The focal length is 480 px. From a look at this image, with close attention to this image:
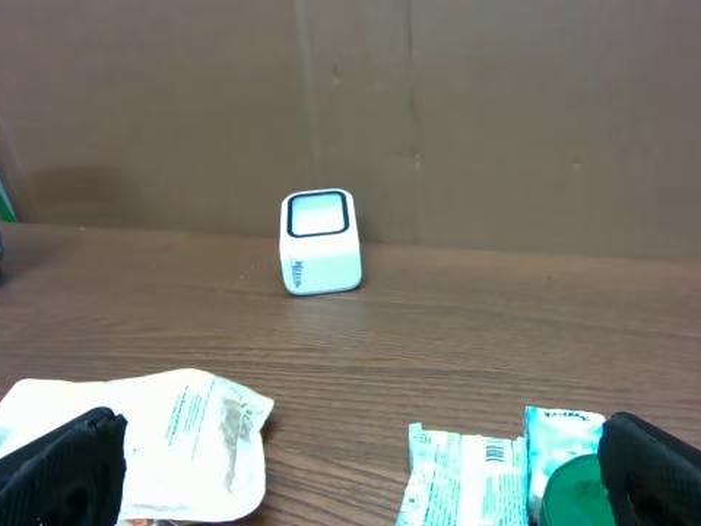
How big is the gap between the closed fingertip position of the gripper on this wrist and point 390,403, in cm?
28.8

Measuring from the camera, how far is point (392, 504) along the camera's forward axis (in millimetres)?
290

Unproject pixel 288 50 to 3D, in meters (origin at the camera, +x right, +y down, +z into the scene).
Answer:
(-0.079, -0.273, 0.610)

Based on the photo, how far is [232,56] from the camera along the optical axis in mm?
644

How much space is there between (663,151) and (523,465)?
1.314 ft

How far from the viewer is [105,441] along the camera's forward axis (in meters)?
0.091

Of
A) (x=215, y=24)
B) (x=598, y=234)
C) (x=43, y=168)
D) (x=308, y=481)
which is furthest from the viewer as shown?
(x=43, y=168)

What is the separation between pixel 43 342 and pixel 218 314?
18.2 cm

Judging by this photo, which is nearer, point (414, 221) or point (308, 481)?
point (308, 481)

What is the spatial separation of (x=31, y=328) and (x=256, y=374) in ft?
0.978

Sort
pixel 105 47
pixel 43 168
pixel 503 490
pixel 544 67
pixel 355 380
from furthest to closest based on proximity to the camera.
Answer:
1. pixel 43 168
2. pixel 105 47
3. pixel 544 67
4. pixel 355 380
5. pixel 503 490

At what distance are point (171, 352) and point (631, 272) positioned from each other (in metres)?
0.503

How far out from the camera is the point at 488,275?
55.0 cm

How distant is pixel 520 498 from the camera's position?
0.261m

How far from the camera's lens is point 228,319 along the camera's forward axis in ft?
1.699

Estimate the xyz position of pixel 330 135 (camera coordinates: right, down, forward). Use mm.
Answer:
(-25, -171, 637)

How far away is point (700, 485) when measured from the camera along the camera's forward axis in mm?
65

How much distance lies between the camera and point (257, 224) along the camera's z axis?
2.454 ft

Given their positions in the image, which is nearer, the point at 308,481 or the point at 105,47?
the point at 308,481

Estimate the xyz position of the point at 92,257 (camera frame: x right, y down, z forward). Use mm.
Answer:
(-384, -8, 724)

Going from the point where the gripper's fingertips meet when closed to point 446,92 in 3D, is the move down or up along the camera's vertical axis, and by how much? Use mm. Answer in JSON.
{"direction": "up", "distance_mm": 237}

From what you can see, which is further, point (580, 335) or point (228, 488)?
point (580, 335)

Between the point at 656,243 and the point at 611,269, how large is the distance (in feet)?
0.213

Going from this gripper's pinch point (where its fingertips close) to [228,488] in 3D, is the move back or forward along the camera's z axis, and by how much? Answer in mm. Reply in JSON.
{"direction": "forward", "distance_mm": 179}

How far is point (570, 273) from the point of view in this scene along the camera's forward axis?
1.747 ft

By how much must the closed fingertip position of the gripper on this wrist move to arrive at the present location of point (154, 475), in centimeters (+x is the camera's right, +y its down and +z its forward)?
(-11.8, 8.9, 18.5)

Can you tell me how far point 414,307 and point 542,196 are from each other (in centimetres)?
21.8
